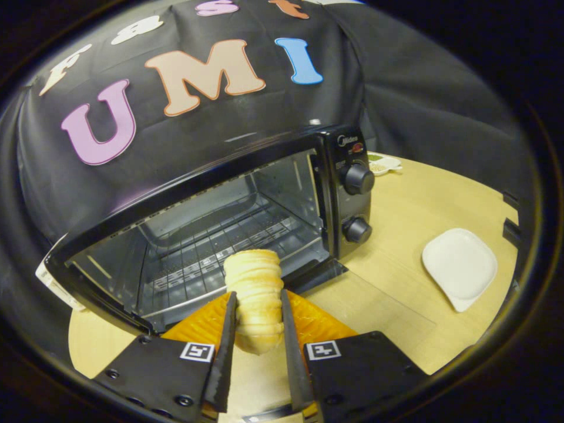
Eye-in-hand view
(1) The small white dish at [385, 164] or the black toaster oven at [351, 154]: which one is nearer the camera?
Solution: the black toaster oven
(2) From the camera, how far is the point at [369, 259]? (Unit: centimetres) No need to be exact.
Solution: approximately 25 cm
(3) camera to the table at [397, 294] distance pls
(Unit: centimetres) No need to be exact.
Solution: approximately 19 cm
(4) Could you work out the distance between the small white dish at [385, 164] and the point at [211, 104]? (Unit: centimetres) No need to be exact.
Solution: approximately 57 cm
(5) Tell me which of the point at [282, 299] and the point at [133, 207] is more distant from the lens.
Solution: the point at [282, 299]
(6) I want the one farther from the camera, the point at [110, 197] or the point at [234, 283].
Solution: the point at [110, 197]
